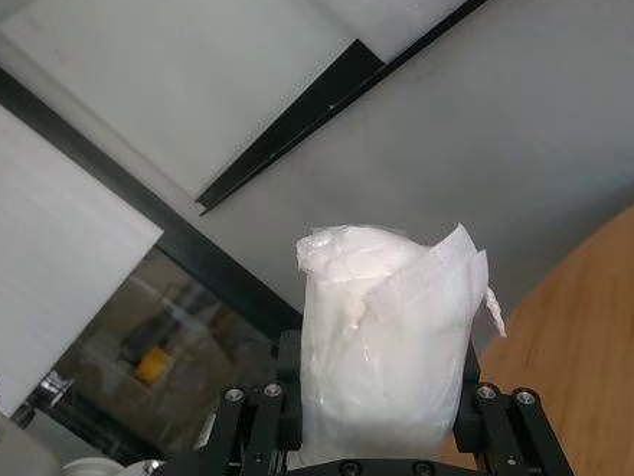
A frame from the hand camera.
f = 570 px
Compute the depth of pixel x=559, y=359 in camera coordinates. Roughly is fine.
49 centimeters

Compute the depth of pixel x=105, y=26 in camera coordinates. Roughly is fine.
113 centimeters

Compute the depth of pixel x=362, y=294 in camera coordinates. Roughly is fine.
14 centimeters

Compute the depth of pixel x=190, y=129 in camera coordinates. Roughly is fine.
132 centimeters

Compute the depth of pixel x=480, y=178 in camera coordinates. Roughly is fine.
79 centimeters

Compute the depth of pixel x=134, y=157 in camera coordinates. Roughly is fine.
191 centimeters

